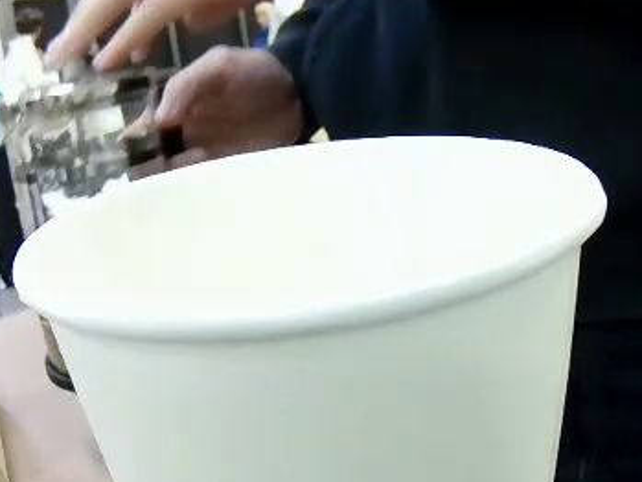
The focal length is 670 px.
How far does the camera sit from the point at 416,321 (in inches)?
2.74

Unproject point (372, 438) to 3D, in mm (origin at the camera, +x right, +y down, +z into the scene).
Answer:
(6, 22, 74)

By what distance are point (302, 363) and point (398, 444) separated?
1.6 cm

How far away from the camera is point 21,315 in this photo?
75.4cm

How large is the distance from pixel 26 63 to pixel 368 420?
4.325 meters

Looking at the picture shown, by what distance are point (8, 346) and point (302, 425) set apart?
2.211 ft

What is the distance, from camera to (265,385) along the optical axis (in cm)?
7.1

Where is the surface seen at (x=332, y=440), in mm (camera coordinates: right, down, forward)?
(1, 23, 74)

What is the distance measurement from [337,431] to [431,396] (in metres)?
0.011

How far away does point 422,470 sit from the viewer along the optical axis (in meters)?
0.078

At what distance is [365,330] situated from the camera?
69 mm

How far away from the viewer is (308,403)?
72mm

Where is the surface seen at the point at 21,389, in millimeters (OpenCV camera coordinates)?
(-266, 124, 543)

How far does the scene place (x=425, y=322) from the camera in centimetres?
7.0

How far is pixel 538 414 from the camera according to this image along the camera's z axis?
0.087m

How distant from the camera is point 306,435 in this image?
0.240ft
